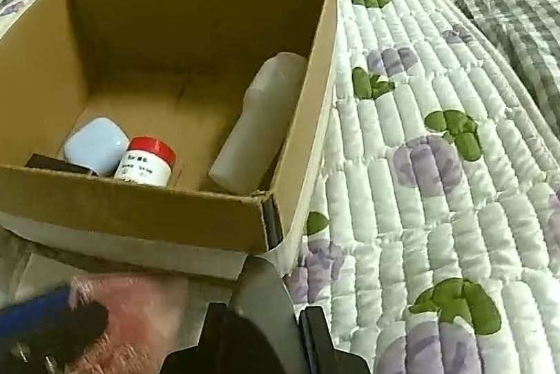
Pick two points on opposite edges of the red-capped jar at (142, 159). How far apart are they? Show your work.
Physical size ≈ 3.5 cm
Edges: (124, 155), (173, 168)
Size in pixels = √((173 − 124)² + (168 − 155)²) = 51 px
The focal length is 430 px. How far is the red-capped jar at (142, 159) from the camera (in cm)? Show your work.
Depth = focal length × physical size / size in pixels = 430 × 3.5 / 51 = 29.5 cm
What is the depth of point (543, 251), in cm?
16.6
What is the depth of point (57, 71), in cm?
30.8
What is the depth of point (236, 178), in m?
0.27
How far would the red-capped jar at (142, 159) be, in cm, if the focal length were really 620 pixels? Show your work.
Depth = focal length × physical size / size in pixels = 620 × 3.5 / 51 = 42.5 cm
